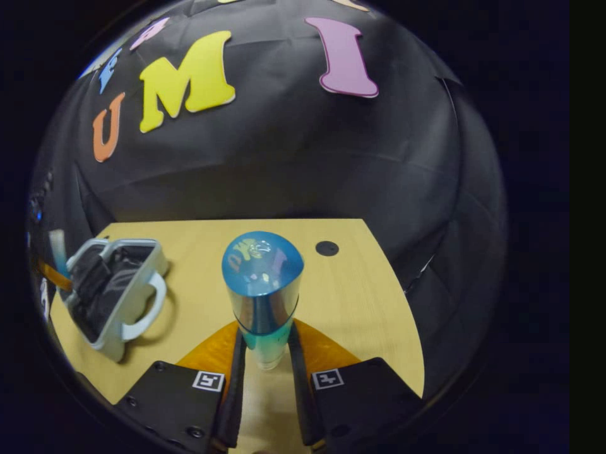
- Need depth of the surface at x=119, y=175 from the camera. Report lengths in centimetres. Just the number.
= 52.8
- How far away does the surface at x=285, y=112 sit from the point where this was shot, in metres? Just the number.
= 0.497
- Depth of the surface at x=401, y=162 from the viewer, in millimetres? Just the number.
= 603
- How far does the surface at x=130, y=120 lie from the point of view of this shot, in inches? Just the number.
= 16.5
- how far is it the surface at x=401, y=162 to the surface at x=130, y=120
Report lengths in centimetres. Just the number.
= 90.7
